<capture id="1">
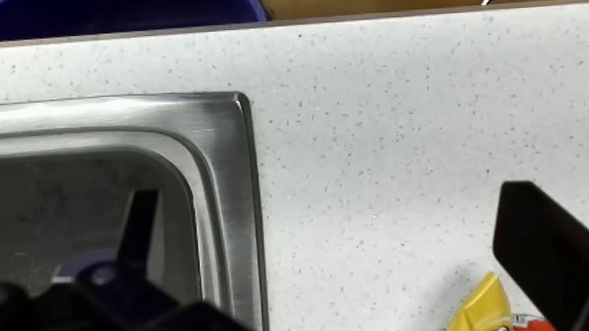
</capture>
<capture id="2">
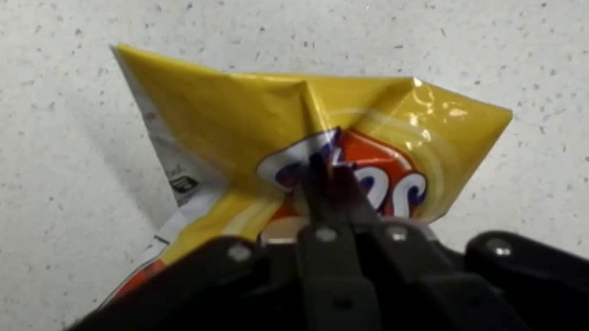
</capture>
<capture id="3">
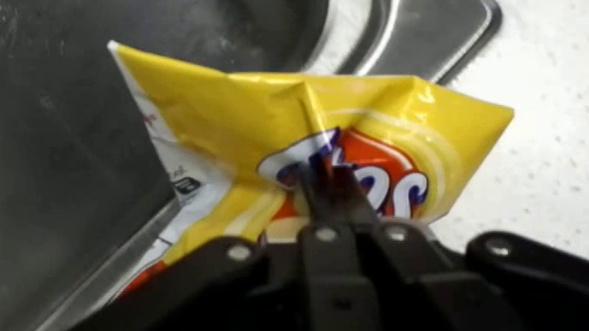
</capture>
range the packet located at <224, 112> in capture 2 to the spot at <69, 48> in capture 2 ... 153 millimeters
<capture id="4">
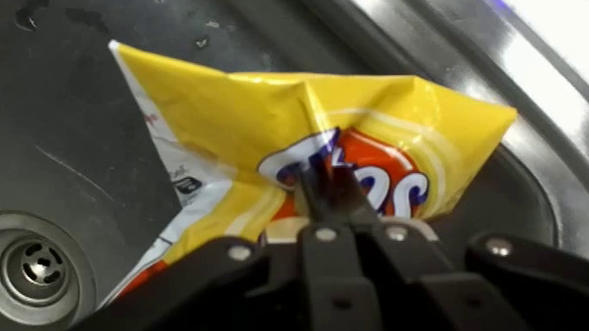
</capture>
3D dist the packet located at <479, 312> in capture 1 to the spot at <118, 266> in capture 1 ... 438 millimeters
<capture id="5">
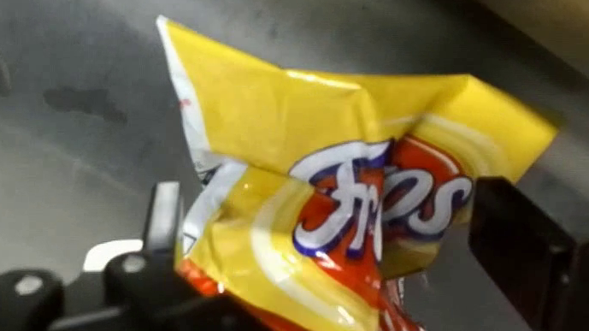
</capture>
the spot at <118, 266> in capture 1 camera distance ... 116 millimeters
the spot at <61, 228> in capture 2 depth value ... 290 millimeters
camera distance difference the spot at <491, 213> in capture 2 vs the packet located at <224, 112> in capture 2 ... 146 millimeters
